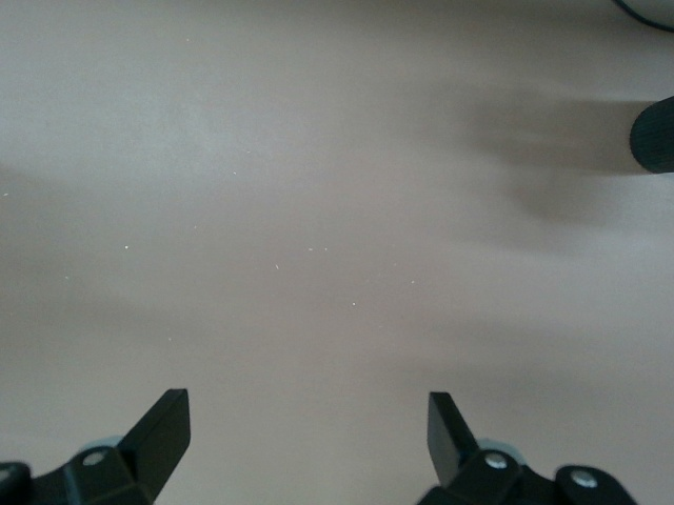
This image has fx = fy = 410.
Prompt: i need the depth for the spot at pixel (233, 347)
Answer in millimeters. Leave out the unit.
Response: 597

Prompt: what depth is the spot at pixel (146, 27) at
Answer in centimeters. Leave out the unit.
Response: 55.0

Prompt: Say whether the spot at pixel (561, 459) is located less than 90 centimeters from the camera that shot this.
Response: yes

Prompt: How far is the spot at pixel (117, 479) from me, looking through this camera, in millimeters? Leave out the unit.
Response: 103

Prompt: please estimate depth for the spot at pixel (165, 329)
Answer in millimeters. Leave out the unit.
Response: 597

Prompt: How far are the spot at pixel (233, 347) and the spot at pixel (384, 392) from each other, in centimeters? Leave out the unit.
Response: 23.2

